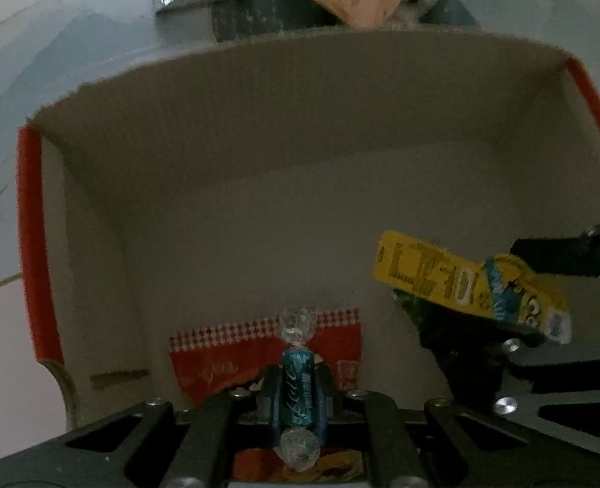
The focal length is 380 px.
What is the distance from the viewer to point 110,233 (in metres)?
0.192

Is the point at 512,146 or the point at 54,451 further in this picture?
the point at 512,146

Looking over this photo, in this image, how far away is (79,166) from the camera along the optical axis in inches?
6.27

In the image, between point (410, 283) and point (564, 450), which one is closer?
point (564, 450)

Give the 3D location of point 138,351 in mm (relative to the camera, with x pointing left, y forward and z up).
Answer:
(86, 184, -55)

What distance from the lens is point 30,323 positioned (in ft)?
0.322

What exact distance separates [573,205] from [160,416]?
24.5cm

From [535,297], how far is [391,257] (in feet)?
0.282

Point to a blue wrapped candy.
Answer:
[298,393]

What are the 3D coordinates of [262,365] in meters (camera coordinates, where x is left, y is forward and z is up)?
(0.019, 0.187, -0.061)

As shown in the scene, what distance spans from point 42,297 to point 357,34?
5.98 inches

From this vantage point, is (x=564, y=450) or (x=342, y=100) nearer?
(x=564, y=450)

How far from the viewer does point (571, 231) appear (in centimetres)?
20.1

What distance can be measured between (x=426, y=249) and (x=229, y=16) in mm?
239

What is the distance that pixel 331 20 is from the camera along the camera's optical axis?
27.4 centimetres

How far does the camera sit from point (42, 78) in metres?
0.239

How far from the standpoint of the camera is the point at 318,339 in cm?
19.3

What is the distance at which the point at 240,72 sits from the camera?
5.69 inches
